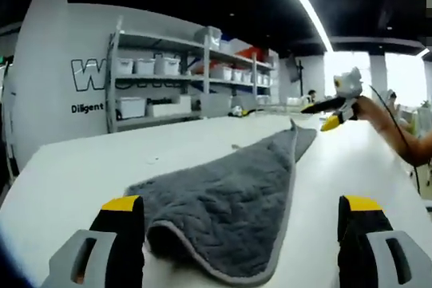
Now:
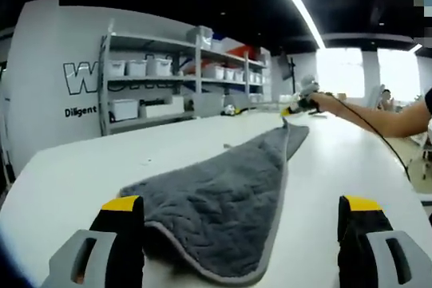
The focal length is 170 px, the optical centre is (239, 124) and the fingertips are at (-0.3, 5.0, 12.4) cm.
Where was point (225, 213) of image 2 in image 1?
[235, 213]
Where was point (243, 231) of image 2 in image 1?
[252, 232]
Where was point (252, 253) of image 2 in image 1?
[261, 254]
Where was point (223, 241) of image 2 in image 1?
[233, 241]
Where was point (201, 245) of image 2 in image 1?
[211, 245]
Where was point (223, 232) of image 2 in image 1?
[233, 232]
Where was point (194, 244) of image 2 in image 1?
[204, 244]
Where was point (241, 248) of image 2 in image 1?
[250, 248]
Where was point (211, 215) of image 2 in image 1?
[220, 214]
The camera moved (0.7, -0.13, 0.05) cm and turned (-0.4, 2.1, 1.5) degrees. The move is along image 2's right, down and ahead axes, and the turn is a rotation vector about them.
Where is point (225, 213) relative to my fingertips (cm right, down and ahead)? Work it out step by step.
Match in image 1: (235, 213)
Lens distortion: too large to triangulate
Depth ≈ 19.5 cm
Right of the camera ≈ -1.8 cm
Down from the camera ≈ 11.4 cm
Offset = (right, down, depth) − fingertips = (-1.8, 11.4, 19.5) − (-0.3, 5.0, 12.4) = (-1.5, 6.4, 7.1) cm
Between the fingers? no
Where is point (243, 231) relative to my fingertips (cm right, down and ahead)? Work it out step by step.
Match in image 1: (252, 232)
Lens distortion: too large to triangulate
Depth ≈ 16.1 cm
Right of the camera ≈ 0.4 cm
Down from the camera ≈ 11.9 cm
Offset = (right, down, depth) − fingertips = (0.4, 11.9, 16.1) − (-0.3, 5.0, 12.4) = (0.7, 6.9, 3.7) cm
Between the fingers? no
